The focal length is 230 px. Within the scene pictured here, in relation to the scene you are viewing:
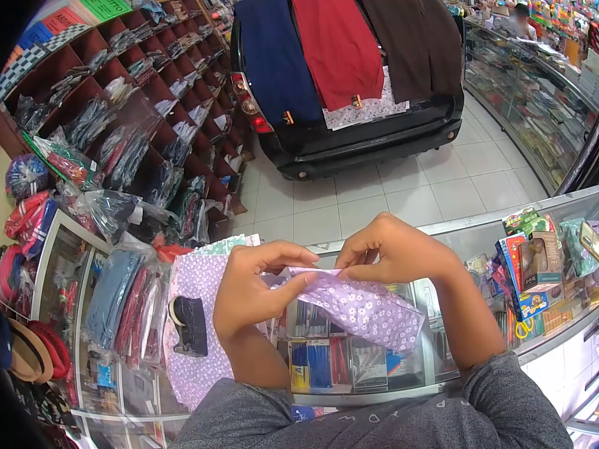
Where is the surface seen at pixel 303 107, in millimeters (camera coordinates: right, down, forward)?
(12, -631, 1123)

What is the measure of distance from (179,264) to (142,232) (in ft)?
1.99

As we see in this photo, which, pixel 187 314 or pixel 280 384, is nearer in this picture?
pixel 280 384

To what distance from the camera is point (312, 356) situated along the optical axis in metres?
0.60

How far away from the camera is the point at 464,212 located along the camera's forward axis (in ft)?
4.51

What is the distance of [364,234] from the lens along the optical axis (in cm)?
24.2

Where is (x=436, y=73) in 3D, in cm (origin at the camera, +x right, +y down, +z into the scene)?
(73.7, -84.6, 90.1)

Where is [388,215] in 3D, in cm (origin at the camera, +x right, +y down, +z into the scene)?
(9.9, -1.0, 24.2)

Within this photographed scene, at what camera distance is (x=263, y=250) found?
9.33 inches

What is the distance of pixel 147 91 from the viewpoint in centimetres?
107.5

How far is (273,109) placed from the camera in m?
1.16

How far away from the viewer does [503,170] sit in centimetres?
140.5

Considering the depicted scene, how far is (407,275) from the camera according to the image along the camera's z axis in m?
0.22

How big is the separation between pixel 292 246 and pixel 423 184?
174.4 cm

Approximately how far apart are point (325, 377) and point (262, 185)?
6.488ft

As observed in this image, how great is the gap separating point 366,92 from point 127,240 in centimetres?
143.3

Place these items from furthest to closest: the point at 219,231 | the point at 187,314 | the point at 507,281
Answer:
the point at 219,231 → the point at 187,314 → the point at 507,281

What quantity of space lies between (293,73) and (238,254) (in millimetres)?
1080

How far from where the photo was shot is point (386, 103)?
1.08m

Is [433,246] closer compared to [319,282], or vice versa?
[433,246]

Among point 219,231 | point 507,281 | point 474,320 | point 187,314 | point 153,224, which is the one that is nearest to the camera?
point 474,320

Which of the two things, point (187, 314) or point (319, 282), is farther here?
point (187, 314)

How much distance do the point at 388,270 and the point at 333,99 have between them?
1072 millimetres
